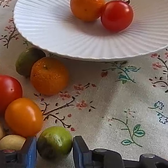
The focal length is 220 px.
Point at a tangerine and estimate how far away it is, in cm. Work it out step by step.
Position in the image: (49, 75)
Endpoints: (38, 60), (59, 92)
Size in pixels = sqrt((59 - 38)^2 + (92 - 60)^2) = 38 px
True size ≈ 3.6 cm
Distance = focal length * true size / size in pixels = 220 * 3.6 / 38 = 20.8 cm
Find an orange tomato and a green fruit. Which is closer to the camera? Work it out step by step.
Orange tomato: at (23, 116), depth ≈ 18.6 cm
Green fruit: at (54, 142), depth ≈ 13.9 cm
Comparison: 13.9 < 18.6
Answer: green fruit
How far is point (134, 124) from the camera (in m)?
0.179
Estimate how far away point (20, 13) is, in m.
0.251
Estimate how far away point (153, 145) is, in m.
0.164
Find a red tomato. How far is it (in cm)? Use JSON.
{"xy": [3, 93], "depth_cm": 20.3}
